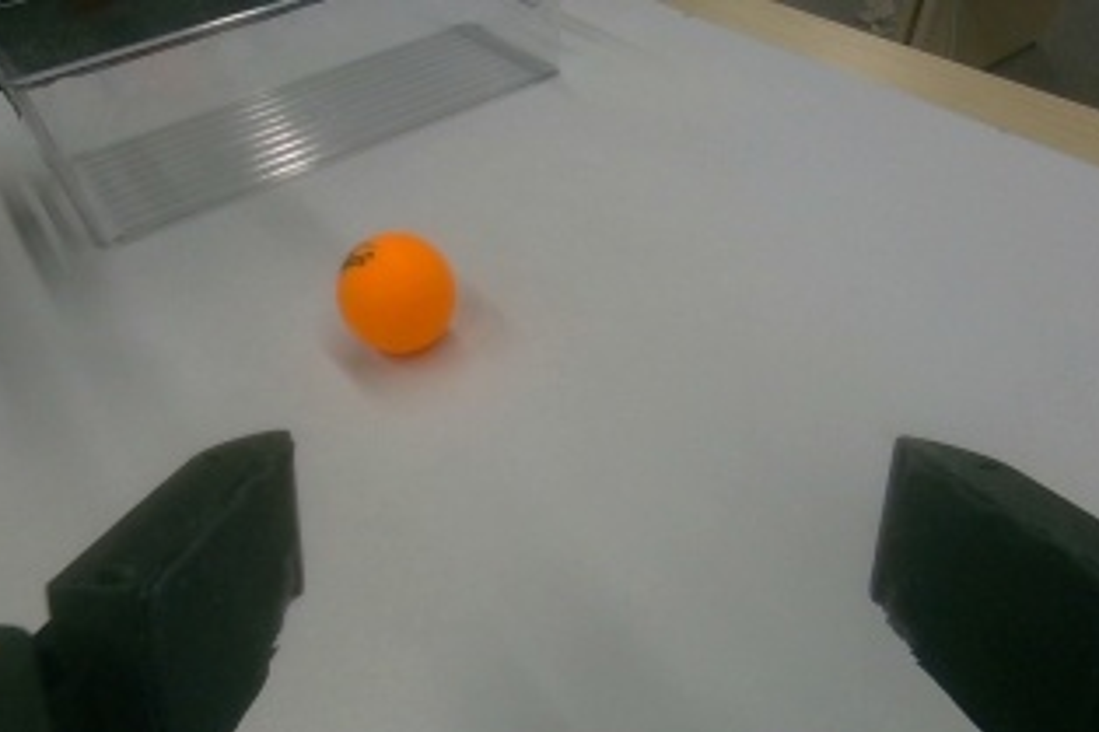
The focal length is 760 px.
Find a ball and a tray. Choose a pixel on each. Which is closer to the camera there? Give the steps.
Ball: pixel (397, 295), depth ≈ 24.5 cm
Tray: pixel (250, 106), depth ≈ 40.1 cm
Comparison: 24.5 < 40.1
Closer: ball
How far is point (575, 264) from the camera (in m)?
0.30
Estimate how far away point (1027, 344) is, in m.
0.26
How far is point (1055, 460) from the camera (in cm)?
22.5
